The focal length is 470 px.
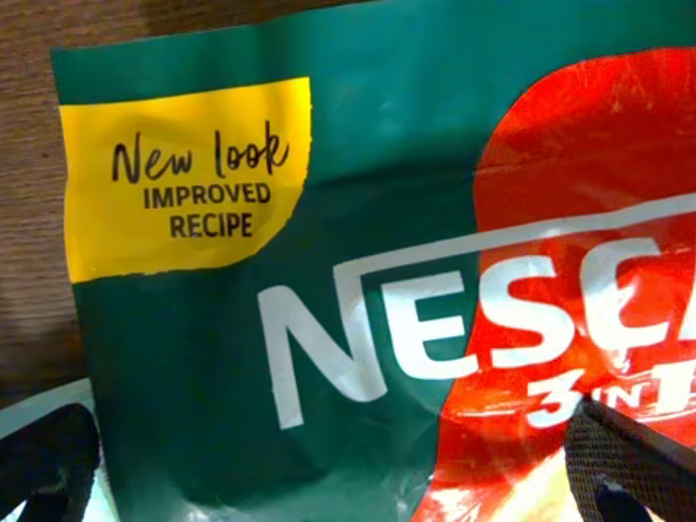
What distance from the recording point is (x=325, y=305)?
0.087 metres

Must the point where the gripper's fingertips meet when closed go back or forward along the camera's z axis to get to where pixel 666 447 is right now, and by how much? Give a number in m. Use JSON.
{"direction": "back", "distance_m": 0.022}

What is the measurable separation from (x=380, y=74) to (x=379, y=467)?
0.075m

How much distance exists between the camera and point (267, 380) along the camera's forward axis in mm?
84

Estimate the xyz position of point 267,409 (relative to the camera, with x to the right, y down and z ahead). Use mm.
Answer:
(-14, 26, 83)

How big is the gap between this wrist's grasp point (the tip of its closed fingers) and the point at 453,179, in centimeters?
5.6

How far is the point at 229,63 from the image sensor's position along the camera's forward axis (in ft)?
0.313

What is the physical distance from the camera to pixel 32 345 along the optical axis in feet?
0.471

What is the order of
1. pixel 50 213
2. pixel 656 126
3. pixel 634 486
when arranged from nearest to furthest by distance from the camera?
pixel 634 486, pixel 656 126, pixel 50 213

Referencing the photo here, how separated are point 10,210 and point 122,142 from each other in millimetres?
60

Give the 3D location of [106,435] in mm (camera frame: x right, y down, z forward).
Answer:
(-46, 33, 88)

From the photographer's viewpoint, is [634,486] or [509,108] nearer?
[634,486]

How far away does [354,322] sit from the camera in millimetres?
85

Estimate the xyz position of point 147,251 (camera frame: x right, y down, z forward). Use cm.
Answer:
(-3.9, -0.2, 9.0)

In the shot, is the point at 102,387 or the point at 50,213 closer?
the point at 102,387

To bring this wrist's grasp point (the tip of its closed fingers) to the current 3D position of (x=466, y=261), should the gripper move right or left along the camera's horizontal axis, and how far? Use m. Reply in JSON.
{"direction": "right", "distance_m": 0.024}

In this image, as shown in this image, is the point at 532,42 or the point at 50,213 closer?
the point at 532,42

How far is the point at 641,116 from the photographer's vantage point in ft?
0.320

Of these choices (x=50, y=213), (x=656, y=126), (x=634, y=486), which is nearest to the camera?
(x=634, y=486)

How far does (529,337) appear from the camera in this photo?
0.275 feet

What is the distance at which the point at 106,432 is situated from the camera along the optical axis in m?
0.088

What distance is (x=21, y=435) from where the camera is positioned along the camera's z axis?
2.96 inches

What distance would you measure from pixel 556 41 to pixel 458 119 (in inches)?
1.03

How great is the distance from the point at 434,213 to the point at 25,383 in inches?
5.53

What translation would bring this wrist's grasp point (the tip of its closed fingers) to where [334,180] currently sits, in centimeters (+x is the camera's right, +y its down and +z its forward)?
(-0.1, -5.1, 0.5)

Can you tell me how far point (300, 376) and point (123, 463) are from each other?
3.8 cm

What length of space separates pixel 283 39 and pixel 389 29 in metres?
0.021
